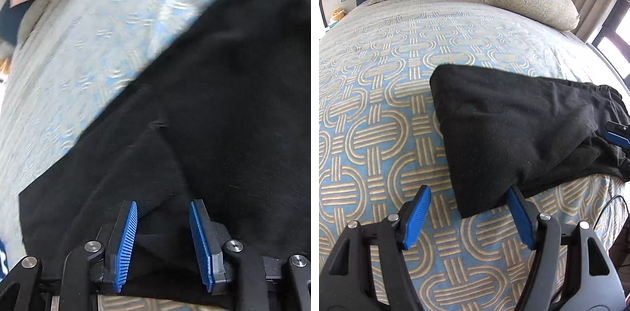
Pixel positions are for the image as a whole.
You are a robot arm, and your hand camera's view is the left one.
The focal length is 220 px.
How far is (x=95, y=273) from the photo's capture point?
6.9 cm

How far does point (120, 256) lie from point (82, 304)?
0.092ft

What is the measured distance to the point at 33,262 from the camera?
67mm

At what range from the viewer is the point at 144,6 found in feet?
0.940

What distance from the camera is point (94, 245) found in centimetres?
8.1

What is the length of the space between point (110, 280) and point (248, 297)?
46 mm

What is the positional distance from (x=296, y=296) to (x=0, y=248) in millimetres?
576

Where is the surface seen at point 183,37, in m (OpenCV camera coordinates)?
(0.030, -0.126, 0.205)

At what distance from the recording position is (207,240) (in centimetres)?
8.0

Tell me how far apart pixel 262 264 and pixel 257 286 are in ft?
0.035

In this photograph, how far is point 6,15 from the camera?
3.833ft

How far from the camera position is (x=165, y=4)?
0.824ft

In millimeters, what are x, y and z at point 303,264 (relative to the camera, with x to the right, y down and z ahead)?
(56, 43, 60)

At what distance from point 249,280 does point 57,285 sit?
6.6 centimetres

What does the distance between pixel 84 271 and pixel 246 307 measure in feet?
0.179

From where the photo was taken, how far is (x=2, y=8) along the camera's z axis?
3.688ft

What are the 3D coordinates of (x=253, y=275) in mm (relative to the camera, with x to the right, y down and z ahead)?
(32, 40, 58)

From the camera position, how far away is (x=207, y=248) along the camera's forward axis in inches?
2.97
